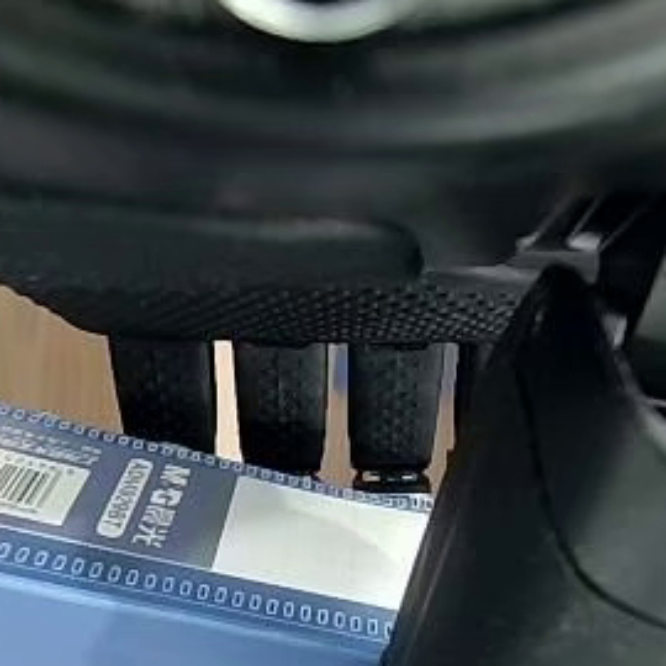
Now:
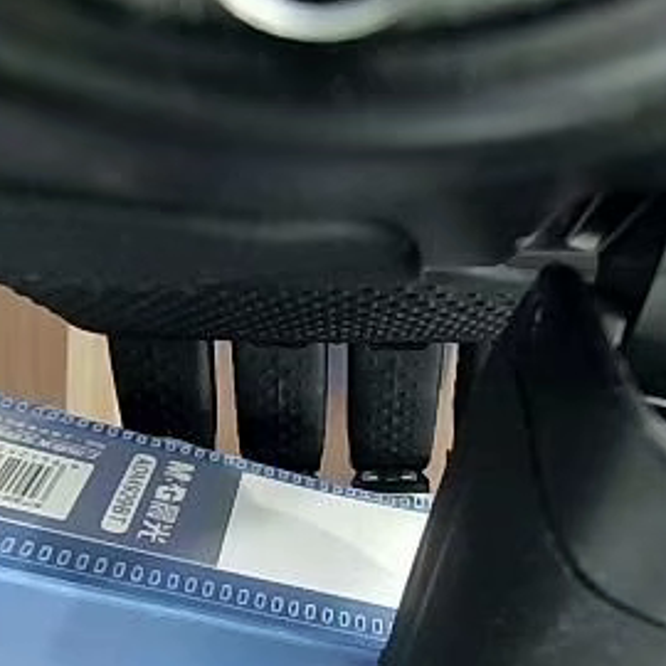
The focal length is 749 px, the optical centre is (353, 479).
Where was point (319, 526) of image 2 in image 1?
moved
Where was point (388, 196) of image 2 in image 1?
on the gripper
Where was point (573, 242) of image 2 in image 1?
on the gripper
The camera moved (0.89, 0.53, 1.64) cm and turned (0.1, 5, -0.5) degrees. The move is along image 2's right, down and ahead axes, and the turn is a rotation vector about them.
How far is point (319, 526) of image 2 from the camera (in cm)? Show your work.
Match in image 1: it moved, so can't triangulate
Depth by eye ≈ 11.0 cm
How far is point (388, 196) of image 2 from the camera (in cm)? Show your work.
Match in image 1: it moves with the camera, so can't triangulate
Depth by eye ≈ 5.0 cm
